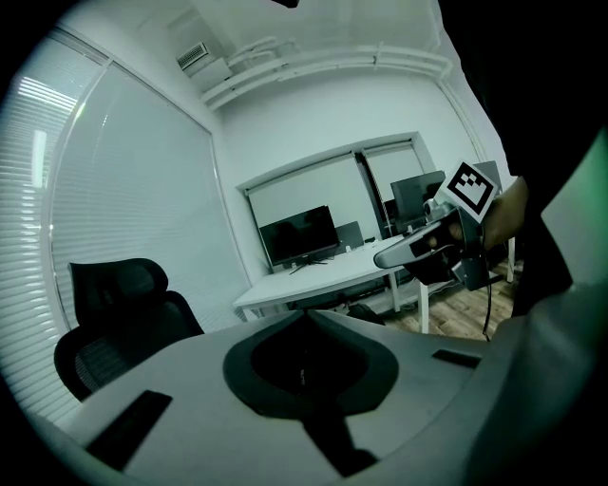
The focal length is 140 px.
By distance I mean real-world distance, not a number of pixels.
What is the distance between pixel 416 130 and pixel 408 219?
50.34 inches

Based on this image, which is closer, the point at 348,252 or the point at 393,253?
the point at 393,253

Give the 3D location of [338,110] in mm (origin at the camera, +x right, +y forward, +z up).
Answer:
(424, 1388, 1614)

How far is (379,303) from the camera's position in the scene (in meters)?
1.586

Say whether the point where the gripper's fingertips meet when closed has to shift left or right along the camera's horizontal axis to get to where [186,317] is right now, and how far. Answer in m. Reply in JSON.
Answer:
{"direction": "left", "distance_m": 0.477}

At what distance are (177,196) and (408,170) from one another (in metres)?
2.365

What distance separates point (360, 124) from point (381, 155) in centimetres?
45.6

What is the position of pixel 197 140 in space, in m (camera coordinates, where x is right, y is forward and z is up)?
(-1.007, 1.003, 0.946)

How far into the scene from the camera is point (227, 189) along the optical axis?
1.358 meters

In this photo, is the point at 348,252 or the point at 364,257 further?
the point at 348,252

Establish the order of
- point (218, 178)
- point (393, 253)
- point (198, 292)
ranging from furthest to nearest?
point (218, 178)
point (198, 292)
point (393, 253)

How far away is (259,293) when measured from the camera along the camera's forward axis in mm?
976

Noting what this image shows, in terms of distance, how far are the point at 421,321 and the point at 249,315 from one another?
127.7cm

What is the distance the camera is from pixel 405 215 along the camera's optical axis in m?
1.174

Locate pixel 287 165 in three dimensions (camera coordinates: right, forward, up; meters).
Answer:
(-0.190, 1.512, 0.856)

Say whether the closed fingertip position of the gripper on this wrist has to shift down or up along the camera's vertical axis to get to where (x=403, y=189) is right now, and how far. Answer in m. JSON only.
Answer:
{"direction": "up", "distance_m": 0.518}

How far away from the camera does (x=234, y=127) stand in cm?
153.9

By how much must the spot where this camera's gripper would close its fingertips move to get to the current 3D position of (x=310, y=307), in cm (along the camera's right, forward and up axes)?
(8.0, 190.8, -92.3)

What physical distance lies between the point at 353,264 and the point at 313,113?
1809 mm

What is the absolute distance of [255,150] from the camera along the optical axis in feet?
4.948

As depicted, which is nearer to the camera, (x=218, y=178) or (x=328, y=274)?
(x=328, y=274)

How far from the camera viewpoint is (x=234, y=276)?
109.1 cm

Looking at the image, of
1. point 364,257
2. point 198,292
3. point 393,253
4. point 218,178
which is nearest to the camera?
point 393,253

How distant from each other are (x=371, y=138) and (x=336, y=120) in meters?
0.469

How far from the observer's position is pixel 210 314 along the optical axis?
2.390 feet

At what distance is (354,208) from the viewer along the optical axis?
1.582 m

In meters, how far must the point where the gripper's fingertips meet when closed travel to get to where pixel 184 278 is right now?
0.875
